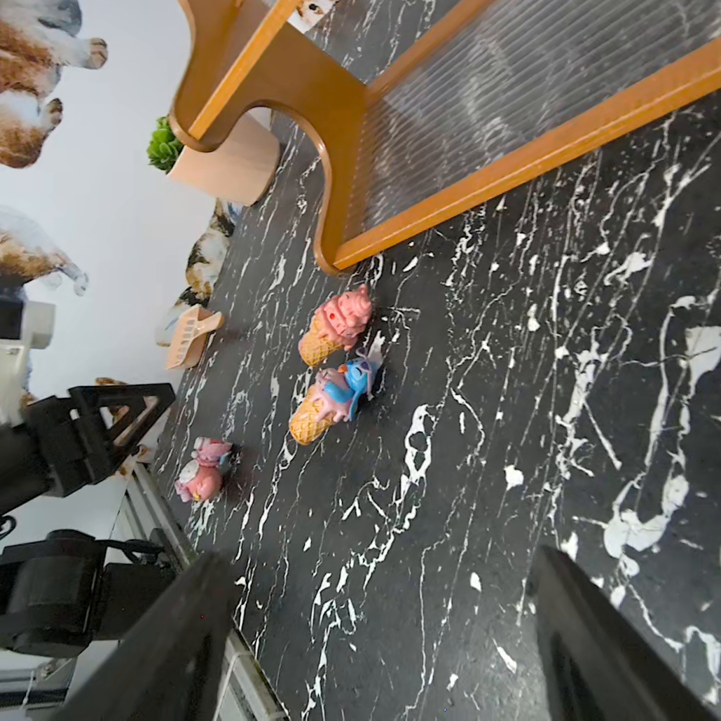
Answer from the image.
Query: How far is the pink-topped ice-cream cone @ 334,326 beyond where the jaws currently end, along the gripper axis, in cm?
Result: Roughly 24.9 cm ahead of the tips.
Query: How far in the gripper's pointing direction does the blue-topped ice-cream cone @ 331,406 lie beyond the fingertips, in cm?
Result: About 19.9 cm along the axis.
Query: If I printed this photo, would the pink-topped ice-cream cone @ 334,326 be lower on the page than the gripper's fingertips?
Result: No.
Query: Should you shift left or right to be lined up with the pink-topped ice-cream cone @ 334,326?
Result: Left!
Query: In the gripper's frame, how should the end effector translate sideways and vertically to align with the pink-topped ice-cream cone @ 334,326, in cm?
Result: It's 3.9 cm left and 8.3 cm down.
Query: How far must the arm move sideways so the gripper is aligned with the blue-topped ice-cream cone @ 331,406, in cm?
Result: That's 3.8 cm left.
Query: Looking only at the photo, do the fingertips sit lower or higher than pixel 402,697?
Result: In the photo, the fingertips appear higher than pixel 402,697.
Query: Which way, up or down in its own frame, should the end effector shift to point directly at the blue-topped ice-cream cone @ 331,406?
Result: Go down.
